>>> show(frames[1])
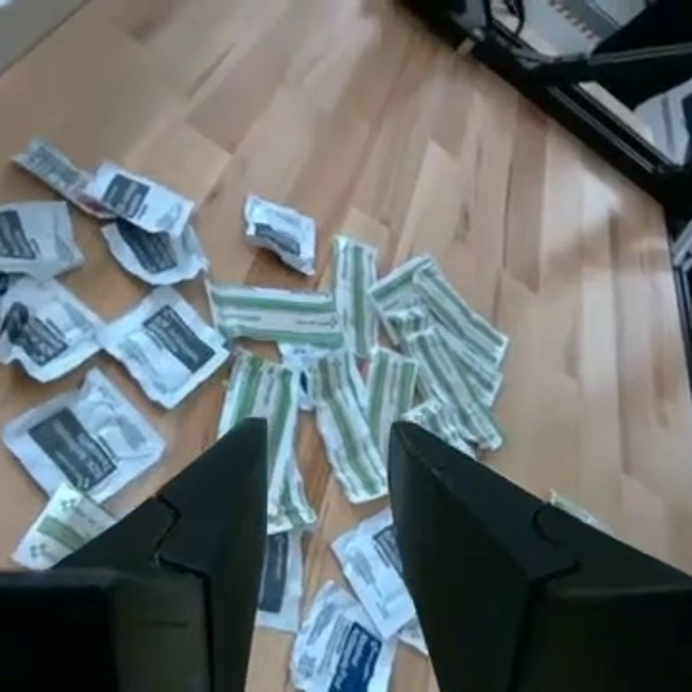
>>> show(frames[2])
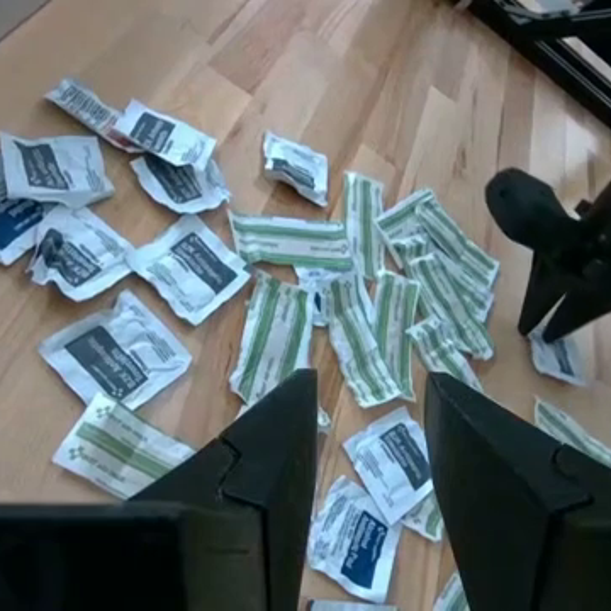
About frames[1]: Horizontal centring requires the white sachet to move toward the right.
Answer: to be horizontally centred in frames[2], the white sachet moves right.
